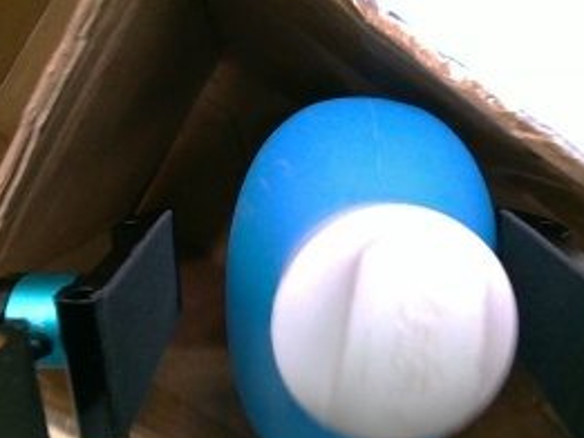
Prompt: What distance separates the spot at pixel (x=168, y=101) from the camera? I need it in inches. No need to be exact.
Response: approx. 7 inches

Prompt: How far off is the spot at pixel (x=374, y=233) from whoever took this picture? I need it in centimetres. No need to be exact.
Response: approx. 6 centimetres

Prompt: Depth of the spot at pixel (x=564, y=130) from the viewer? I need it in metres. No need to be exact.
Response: approx. 0.25 metres

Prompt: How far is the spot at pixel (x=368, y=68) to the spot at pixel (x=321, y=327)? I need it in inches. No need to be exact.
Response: approx. 3 inches

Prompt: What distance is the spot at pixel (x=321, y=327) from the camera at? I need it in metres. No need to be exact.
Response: approx. 0.06 metres

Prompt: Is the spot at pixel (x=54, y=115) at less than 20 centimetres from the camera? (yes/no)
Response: yes

